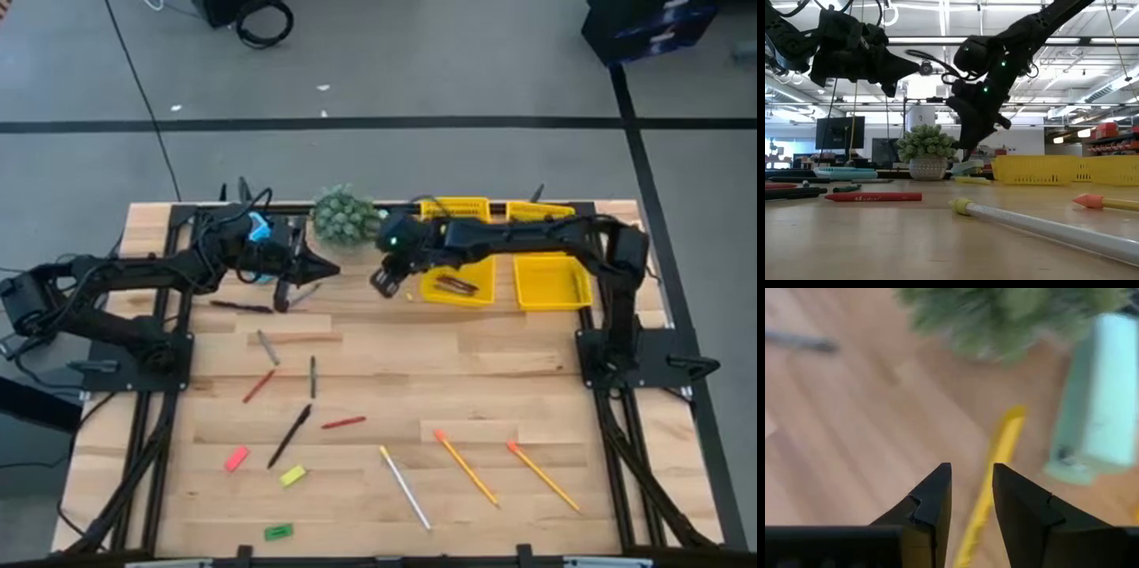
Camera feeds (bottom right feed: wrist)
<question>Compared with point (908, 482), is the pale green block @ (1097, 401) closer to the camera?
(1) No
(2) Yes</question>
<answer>2</answer>
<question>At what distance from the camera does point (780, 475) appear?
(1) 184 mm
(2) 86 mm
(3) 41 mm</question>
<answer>1</answer>
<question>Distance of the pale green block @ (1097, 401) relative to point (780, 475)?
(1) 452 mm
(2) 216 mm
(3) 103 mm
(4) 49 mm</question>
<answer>2</answer>
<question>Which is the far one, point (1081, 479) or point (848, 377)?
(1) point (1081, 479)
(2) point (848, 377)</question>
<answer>2</answer>
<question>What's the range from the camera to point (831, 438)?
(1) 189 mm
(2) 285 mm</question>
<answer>1</answer>
